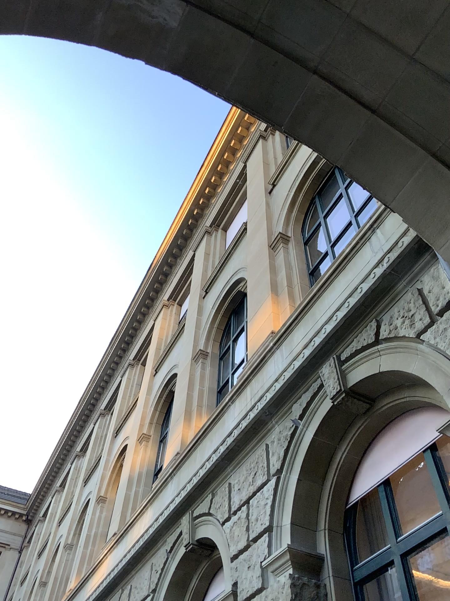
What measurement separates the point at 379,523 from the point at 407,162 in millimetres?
3204

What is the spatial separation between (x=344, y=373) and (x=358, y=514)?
135cm

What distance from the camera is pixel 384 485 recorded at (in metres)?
4.52

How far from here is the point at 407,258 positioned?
4.42 meters

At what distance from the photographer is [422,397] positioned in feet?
13.9

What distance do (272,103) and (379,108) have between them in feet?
2.00

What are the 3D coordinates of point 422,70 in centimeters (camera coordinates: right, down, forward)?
(104, -118, 264)

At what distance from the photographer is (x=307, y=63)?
2816 millimetres

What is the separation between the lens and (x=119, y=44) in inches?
96.7

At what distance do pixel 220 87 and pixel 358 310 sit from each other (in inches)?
112

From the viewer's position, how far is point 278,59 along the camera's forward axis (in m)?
2.80

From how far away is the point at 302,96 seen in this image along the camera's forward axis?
9.47ft

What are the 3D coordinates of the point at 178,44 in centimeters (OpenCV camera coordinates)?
(-24, -129, 259)

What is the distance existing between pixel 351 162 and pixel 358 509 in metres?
3.45

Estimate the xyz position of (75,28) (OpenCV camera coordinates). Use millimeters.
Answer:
(-671, -1198, 2248)

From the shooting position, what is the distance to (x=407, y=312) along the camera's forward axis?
426cm

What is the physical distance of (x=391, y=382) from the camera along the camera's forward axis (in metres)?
4.43
